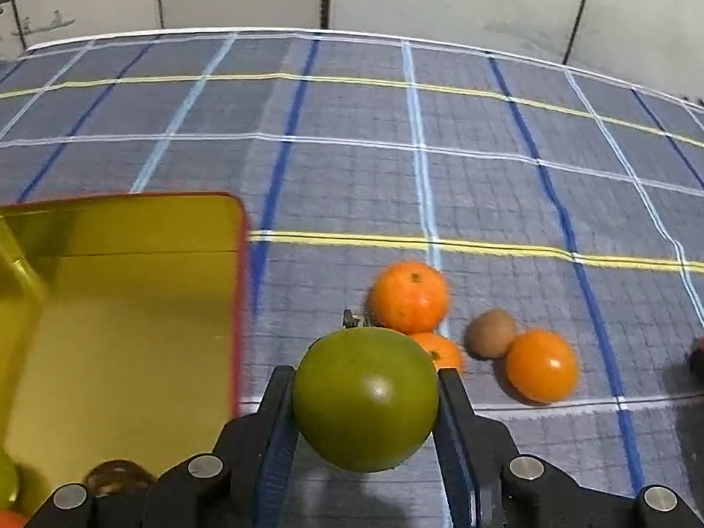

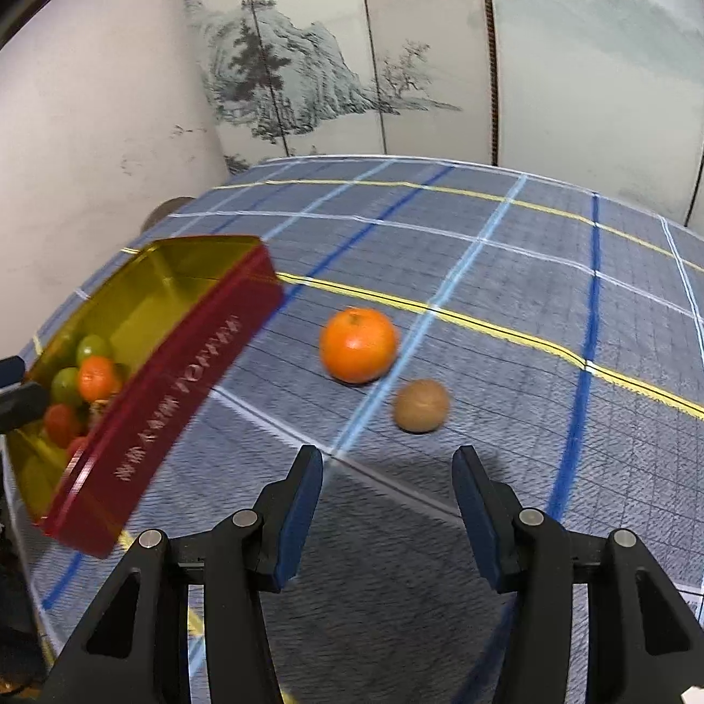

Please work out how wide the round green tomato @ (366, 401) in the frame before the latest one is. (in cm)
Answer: For the round green tomato @ (366, 401) in the frame before the latest one, the width is 3.5 cm.
